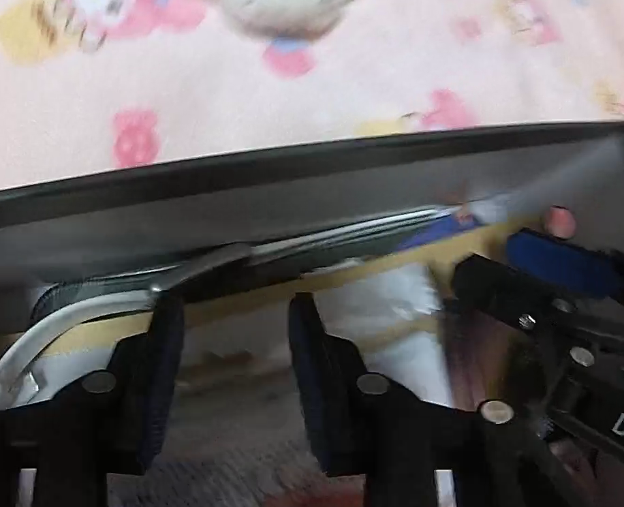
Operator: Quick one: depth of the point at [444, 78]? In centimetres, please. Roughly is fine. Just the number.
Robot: 22
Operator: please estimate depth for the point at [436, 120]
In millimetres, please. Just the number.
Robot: 214
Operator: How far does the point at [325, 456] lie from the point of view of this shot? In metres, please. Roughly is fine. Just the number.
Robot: 0.07
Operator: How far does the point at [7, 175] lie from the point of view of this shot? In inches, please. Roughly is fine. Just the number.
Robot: 5
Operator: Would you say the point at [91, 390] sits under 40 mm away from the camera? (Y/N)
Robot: N
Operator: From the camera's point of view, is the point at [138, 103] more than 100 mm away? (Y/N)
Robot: Y
